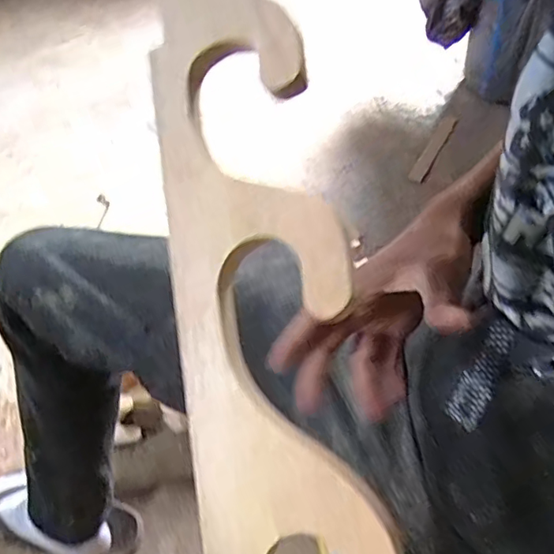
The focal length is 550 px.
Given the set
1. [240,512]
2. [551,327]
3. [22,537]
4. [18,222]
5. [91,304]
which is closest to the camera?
[240,512]

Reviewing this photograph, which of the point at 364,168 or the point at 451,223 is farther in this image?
the point at 364,168

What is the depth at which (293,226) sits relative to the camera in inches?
9.12

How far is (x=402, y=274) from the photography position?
33.9 cm

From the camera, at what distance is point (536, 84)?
0.860 feet

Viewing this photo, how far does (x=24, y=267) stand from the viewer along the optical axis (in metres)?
0.49

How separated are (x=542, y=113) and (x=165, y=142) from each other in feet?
0.59

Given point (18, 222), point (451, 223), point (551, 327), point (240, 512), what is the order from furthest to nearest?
point (18, 222)
point (451, 223)
point (551, 327)
point (240, 512)

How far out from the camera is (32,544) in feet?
2.46

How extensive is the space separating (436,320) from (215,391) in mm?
134

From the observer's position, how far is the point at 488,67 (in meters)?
1.38

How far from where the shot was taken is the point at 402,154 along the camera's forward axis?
1.32 meters

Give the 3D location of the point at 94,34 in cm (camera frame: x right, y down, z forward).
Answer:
(-61.2, -81.2, 185.4)

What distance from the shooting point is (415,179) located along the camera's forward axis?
1.28 m

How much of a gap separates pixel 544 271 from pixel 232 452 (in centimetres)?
19.3

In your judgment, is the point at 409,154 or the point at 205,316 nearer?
the point at 205,316

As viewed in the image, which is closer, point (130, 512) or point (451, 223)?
point (451, 223)

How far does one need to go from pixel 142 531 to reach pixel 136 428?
6.15 inches

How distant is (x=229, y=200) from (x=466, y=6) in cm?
139.1

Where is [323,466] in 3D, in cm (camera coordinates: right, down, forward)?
(1.8, 7.3, 21.2)

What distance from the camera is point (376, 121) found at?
1458 mm

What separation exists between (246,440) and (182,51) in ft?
0.61

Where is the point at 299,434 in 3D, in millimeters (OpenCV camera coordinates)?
(9, 62, 219)
